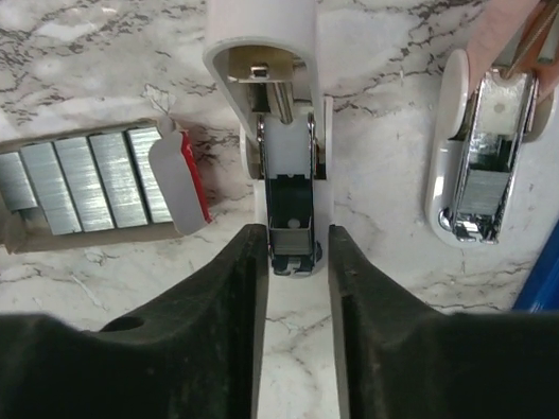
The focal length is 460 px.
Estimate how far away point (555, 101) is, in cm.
12.5
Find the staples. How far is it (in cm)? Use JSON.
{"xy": [79, 184], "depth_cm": 16.2}
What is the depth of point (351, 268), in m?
0.102
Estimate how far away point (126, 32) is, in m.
0.151
